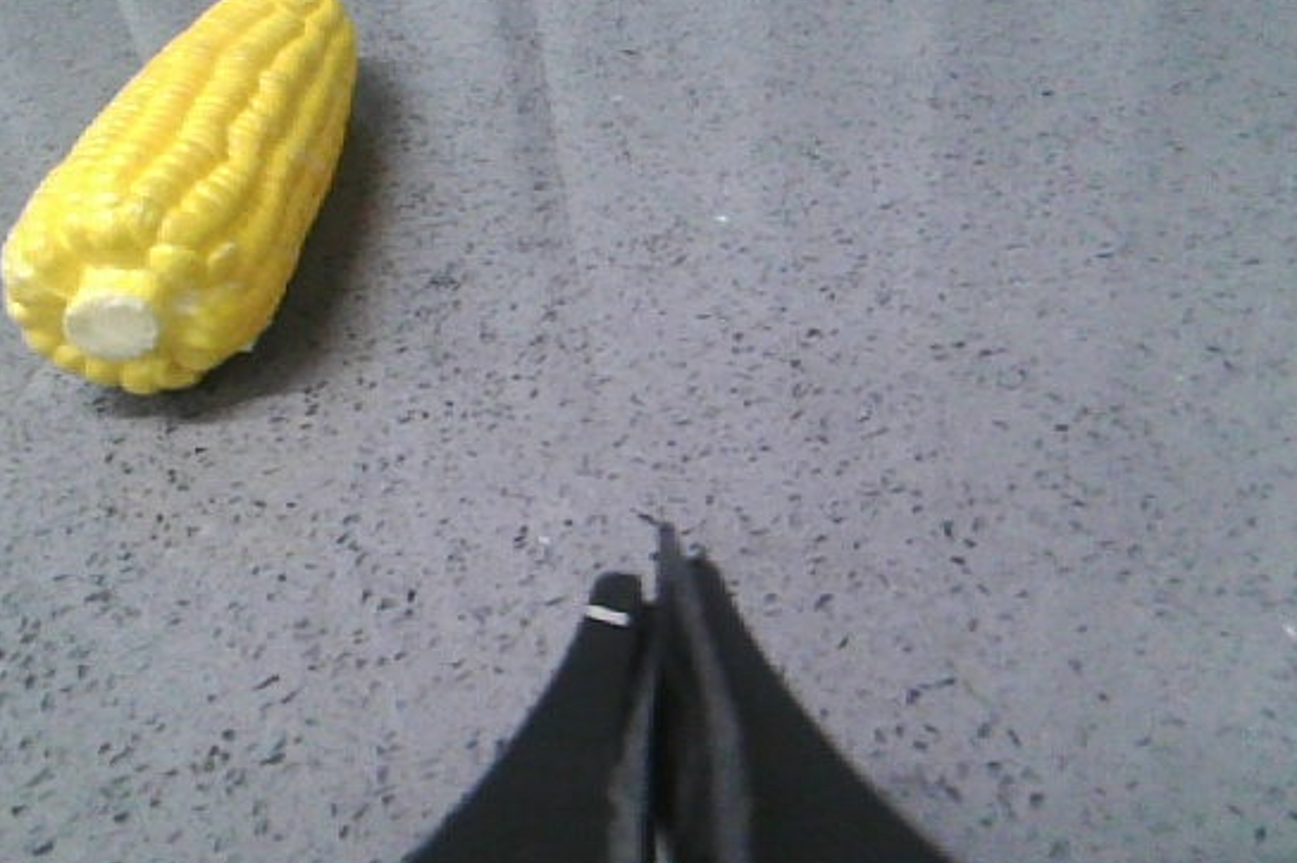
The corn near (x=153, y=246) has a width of 4.9 centimetres.
